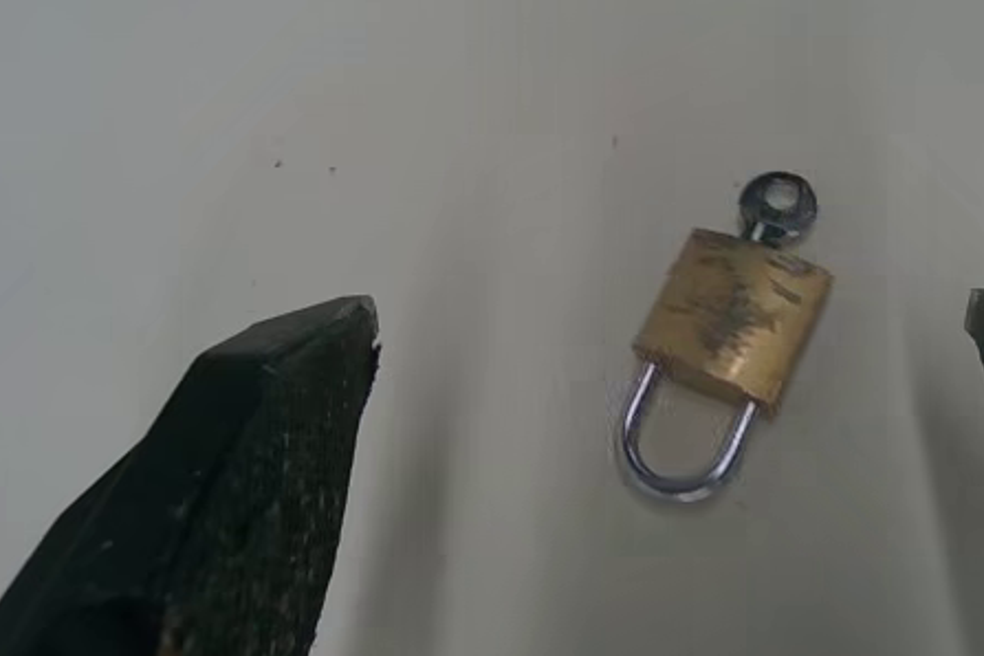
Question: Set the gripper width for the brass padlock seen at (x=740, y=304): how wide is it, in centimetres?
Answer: 2.2

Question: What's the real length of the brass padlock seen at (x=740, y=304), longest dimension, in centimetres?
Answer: 5.6

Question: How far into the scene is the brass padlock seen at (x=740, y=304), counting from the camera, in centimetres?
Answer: 12.8

